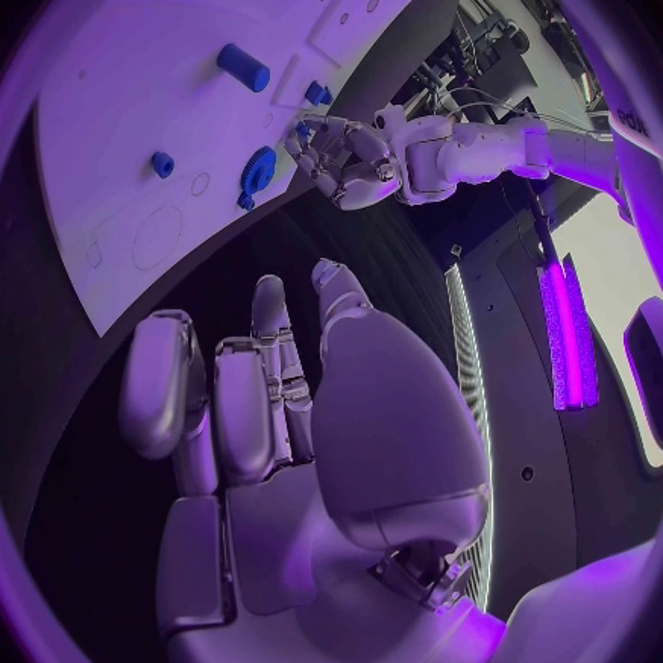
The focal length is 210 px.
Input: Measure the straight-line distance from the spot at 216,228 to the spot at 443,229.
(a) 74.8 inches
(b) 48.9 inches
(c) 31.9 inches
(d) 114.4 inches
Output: d
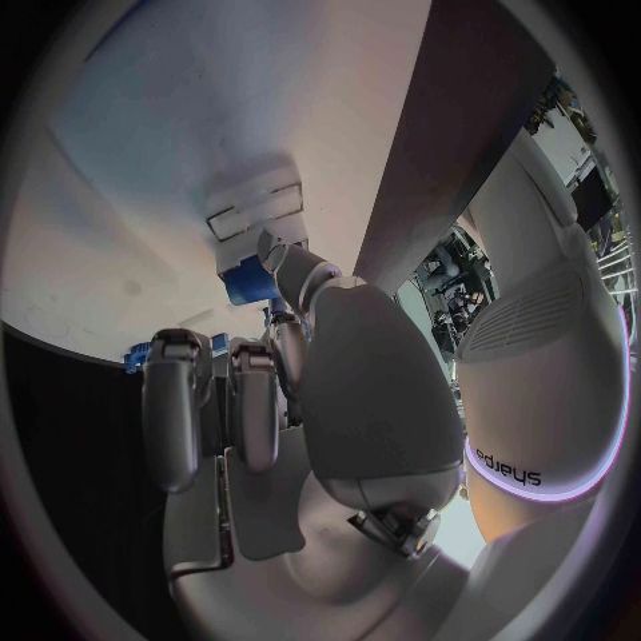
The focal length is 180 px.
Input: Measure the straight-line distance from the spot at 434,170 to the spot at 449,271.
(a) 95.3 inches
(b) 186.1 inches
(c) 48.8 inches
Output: a
